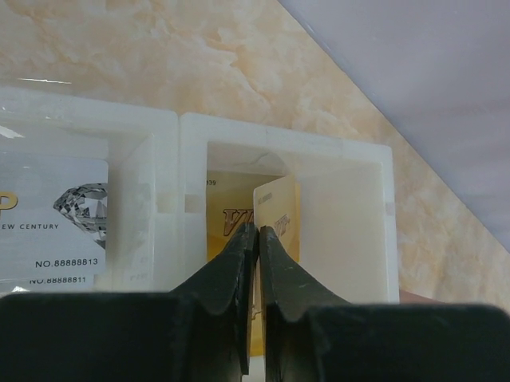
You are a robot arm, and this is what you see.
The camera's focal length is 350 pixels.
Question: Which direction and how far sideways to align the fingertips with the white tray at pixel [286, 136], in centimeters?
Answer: Right 1.4 cm

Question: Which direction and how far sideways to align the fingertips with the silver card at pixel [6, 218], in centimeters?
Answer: Left 10.4 cm

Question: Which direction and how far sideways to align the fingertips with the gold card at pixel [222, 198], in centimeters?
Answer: Left 1.9 cm

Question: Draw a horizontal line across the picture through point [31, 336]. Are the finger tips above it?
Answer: Yes

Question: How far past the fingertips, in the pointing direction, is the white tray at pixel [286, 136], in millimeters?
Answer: 35 mm

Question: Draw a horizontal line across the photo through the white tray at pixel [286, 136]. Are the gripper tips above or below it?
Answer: Below

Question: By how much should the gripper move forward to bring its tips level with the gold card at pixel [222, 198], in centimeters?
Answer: 4.4 cm

